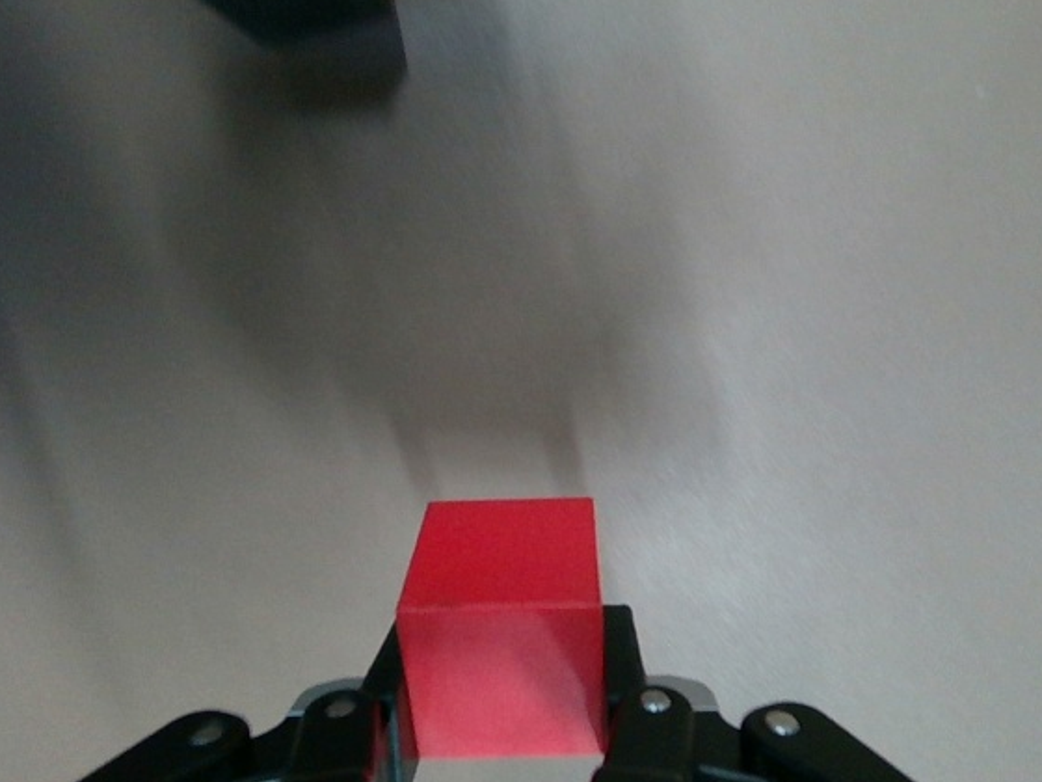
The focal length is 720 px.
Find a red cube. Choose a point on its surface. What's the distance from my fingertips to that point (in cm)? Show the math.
Where the fingertips would meet: at (515, 643), depth ~ 16.4 cm
Red cube: at (503, 606), depth ~ 12.6 cm
Ahead = object depth - fingertip depth = 12.6 - 16.4 = -3.8 cm
Right of the fingertips ~ 0.0 cm
Down from the fingertips ~ -2.0 cm
Distance = sqrt(ahead**2 + right**2 + down**2) = sqrt((-3.8)**2 + 0.0**2 + (-2.0)**2) = 4.3 cm
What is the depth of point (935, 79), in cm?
19.1
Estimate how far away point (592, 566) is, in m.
0.136
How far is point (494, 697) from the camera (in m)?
0.130
